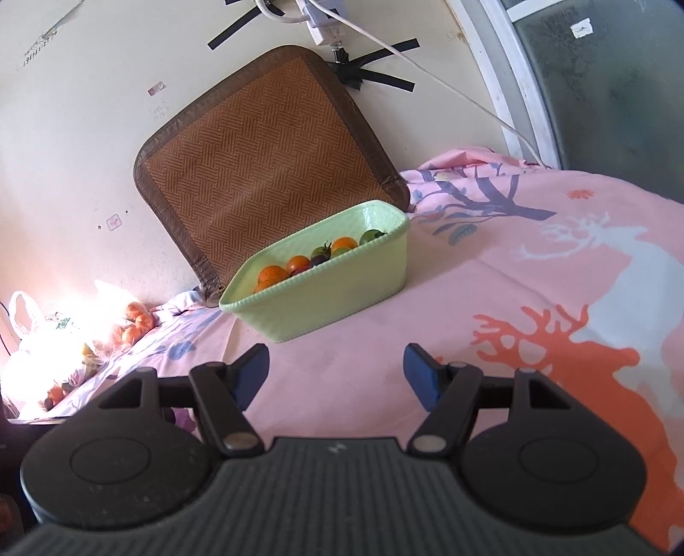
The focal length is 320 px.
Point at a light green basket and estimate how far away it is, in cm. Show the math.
Pixel: (369, 273)
Edges: (234, 314), (406, 235)
Size in pixels = √((406 - 234)² + (314 - 235)²) = 189 px
Actual size ≈ 14.4 cm
Distance = focal length · actual size / size in pixels = 320 · 14.4 / 189 = 24.4 cm
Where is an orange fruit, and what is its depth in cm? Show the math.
Pixel: (274, 271)
Edges: (258, 274), (288, 272)
Size in pixels = √((288 - 258)² + (274 - 272)²) = 30 px
Actual size ≈ 3.1 cm
Distance = focal length · actual size / size in pixels = 320 · 3.1 / 30 = 33.1 cm
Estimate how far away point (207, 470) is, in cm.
4.7
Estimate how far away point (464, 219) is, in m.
0.325
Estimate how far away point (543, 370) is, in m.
0.128
